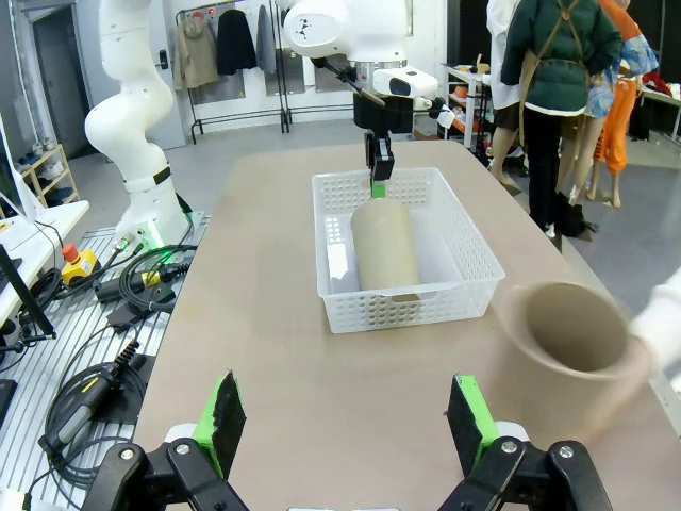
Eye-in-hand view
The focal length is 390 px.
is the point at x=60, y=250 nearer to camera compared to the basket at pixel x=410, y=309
no
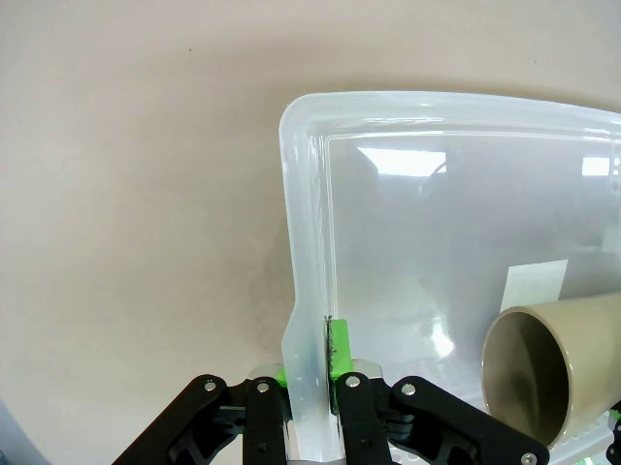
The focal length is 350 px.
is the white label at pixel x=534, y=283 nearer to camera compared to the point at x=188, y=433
no
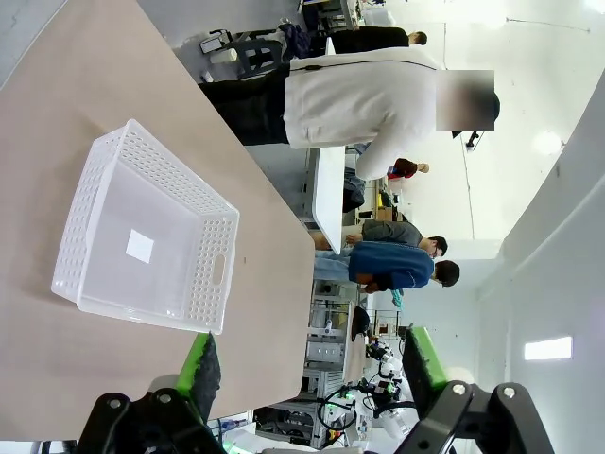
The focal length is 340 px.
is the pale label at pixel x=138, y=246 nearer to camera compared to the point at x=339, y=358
yes
